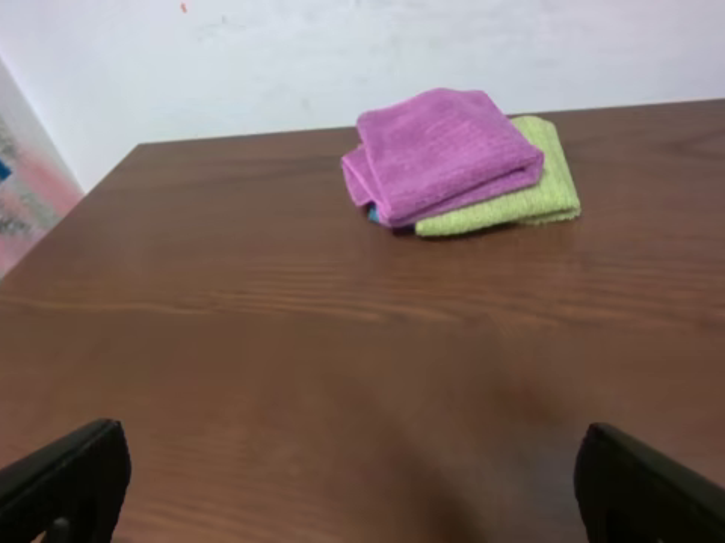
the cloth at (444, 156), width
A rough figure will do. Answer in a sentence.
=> It's about 16 centimetres across.
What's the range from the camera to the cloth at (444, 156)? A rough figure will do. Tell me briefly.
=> 43 centimetres.
